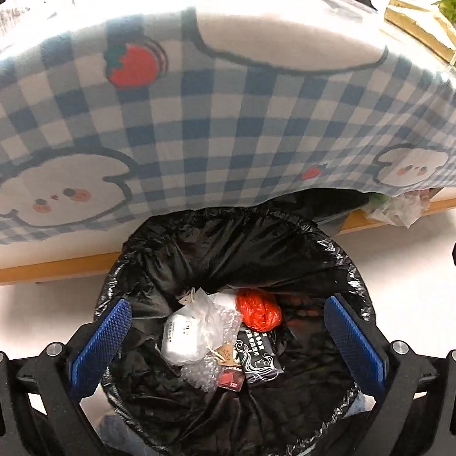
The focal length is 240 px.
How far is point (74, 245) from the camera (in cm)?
25.4
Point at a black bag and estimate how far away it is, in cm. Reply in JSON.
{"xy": [307, 246], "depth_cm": 25.8}
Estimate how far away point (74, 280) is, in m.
0.448
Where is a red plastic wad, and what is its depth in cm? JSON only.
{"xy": [259, 310], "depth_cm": 36.3}
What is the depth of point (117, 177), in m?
0.137
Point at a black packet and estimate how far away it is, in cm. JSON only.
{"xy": [260, 359], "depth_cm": 34.2}
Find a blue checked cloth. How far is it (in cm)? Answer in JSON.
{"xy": [228, 125], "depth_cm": 12.1}
